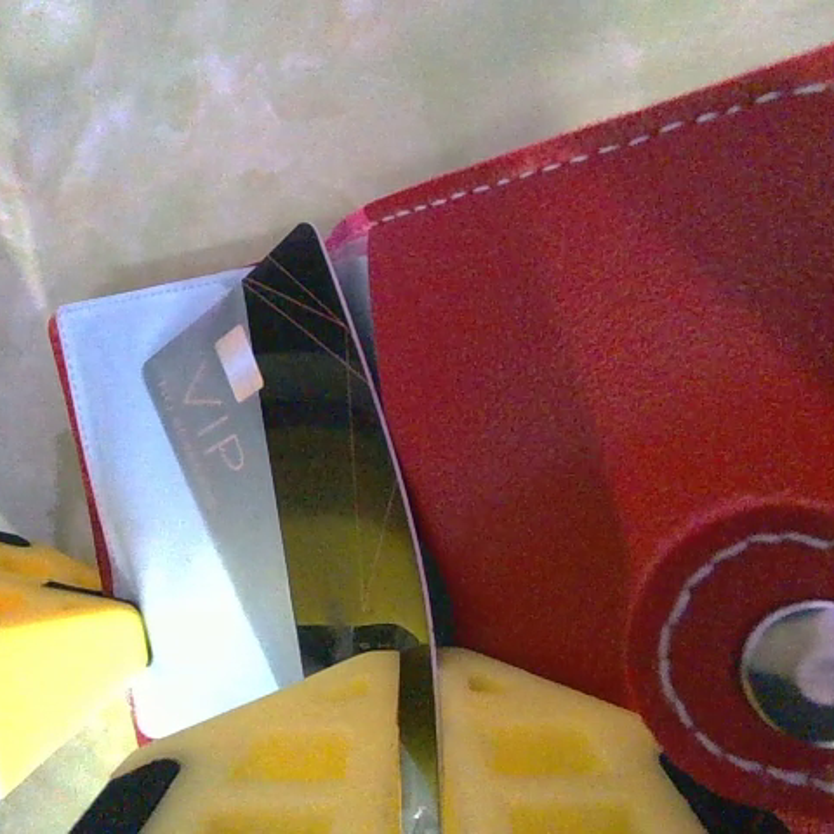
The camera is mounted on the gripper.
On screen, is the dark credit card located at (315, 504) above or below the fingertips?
above

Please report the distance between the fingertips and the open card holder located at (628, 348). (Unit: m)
approx. 0.053 m

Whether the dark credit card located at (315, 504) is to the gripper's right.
nope

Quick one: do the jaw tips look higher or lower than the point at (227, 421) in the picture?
lower

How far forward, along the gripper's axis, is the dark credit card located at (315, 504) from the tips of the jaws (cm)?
approx. 1.8 cm

